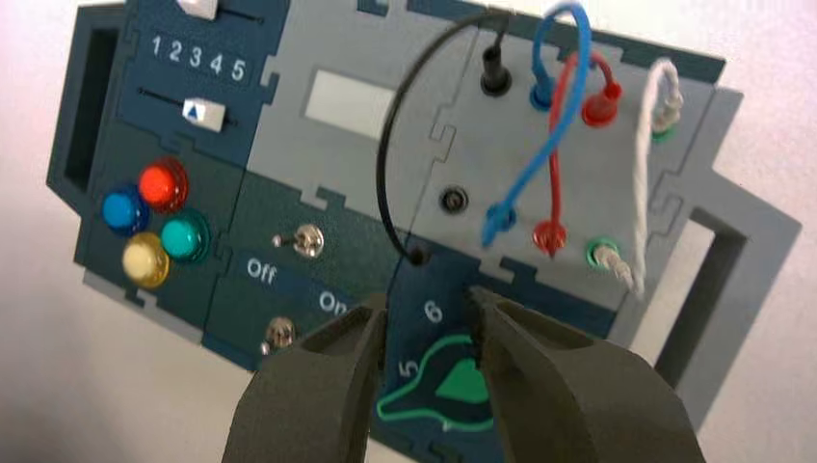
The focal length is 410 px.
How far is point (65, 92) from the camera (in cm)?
25.7
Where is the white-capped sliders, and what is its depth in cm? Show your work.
Position in the image: (204, 115)
Edge pixels: (182, 107), (222, 119)
Span in pixels = √((222 − 182)² + (119 − 107)²) = 42 px
True span ≈ 2.1 cm
Distance = focal length × true span / span in pixels = 410 × 2.1 / 42 = 20.5 cm
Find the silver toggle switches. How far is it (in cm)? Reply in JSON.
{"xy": [308, 241], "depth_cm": 21.0}
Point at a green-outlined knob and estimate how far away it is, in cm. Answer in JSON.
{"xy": [463, 382], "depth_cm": 17.5}
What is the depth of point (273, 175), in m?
0.218
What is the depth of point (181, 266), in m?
0.240
